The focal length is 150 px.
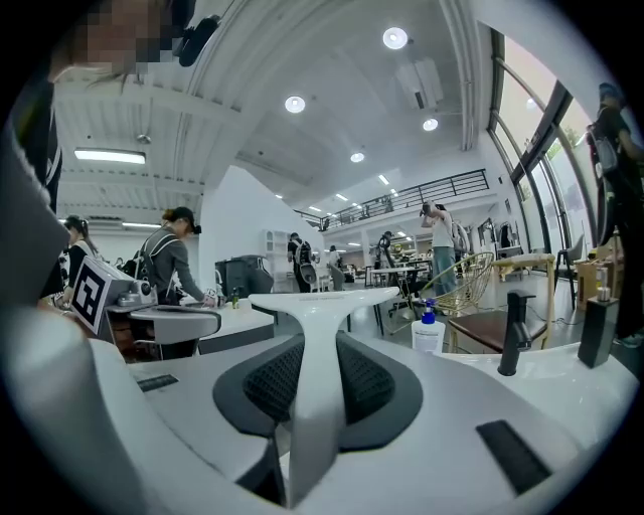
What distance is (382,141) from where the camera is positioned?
4.710m

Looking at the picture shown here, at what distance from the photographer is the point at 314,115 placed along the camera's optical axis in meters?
3.675

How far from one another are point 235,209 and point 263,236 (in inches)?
34.69

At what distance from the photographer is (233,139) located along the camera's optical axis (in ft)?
4.536

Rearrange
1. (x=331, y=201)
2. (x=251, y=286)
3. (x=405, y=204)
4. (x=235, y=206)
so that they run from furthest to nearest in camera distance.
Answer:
(x=331, y=201) > (x=405, y=204) > (x=235, y=206) > (x=251, y=286)

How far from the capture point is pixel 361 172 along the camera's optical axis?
6.195 m

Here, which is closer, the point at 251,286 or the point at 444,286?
the point at 444,286

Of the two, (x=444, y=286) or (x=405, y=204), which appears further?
(x=405, y=204)

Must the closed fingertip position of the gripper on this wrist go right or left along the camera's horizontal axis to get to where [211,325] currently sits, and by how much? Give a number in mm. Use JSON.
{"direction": "left", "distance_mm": 122}

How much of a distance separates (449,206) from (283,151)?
20.607 ft

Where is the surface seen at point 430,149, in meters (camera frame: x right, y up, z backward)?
(3.979, 3.956, -4.192)

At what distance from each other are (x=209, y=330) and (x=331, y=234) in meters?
6.702

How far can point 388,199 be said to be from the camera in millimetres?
5596

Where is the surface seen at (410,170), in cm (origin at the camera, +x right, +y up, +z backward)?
(355.0, 348.1, -515.4)

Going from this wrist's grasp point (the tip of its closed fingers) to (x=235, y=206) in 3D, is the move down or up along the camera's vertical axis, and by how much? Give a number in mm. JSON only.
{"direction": "up", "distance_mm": 1109}

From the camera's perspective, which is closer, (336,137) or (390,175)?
(336,137)

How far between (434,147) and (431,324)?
22.276 ft

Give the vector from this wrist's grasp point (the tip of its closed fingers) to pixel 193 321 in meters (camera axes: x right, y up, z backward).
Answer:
(-0.136, -0.020, -0.024)

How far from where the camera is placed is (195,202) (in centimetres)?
292.8

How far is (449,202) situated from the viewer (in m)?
3.920

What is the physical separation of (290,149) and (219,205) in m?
4.073

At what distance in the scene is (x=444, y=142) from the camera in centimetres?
372.6

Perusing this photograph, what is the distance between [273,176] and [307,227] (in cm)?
374.7

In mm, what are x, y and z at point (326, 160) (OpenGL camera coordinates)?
(172, 4061, -5779)

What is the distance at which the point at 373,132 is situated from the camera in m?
4.355

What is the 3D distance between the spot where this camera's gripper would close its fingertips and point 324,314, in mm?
14

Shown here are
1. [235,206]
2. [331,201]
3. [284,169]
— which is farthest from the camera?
[331,201]
